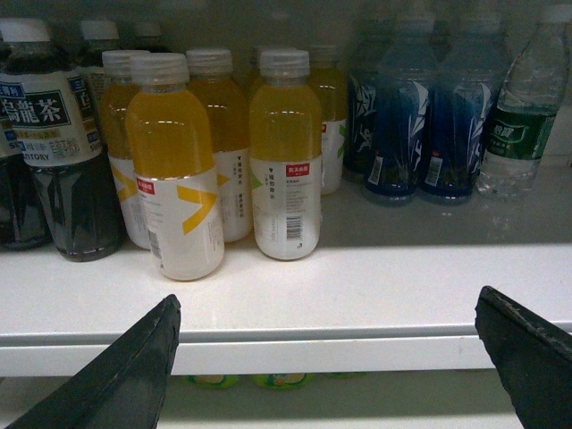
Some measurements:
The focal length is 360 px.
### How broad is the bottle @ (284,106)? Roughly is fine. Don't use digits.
sixty-one millimetres

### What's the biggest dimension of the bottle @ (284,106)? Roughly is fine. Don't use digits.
one hundred eighty-eight millimetres

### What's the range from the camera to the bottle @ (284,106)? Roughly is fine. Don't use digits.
two hundred eighty-nine millimetres

